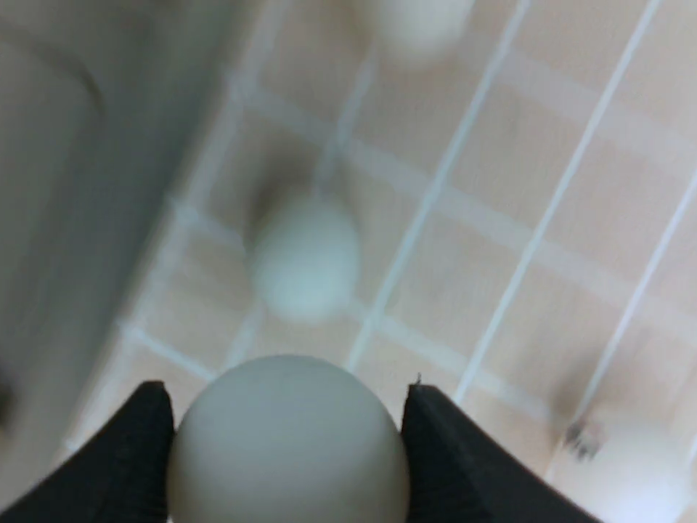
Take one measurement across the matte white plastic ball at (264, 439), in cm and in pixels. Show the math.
Real size ≈ 3.6 cm
Edge pixels: (175, 439), (401, 439)
Size in the image = 401 − 175 = 226 px
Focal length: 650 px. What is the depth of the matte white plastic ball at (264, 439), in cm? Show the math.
Distance from the camera = focal length × real size / size in the image = 650 × 3.6 / 226 = 10.4 cm
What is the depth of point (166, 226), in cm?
23.7
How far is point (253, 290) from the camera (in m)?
0.235
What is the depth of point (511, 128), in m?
0.224
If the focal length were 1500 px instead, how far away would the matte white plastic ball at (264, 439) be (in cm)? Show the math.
Distance from the camera = focal length × real size / size in the image = 1500 × 3.6 / 226 = 23.9 cm
